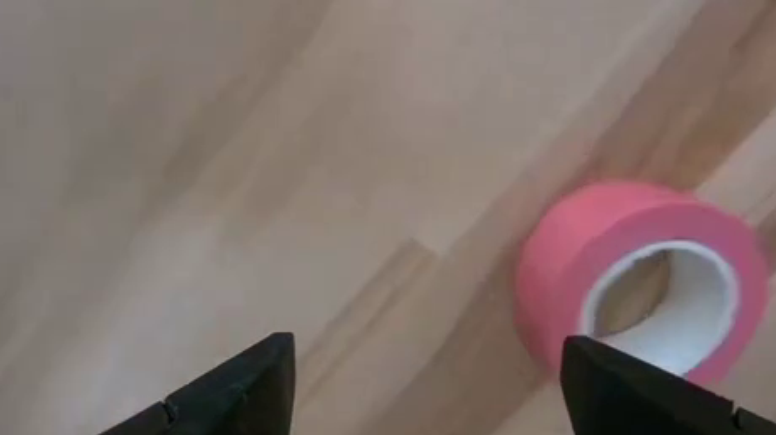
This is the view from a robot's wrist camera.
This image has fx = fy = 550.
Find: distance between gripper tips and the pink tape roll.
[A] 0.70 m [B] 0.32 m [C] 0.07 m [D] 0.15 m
[C] 0.07 m
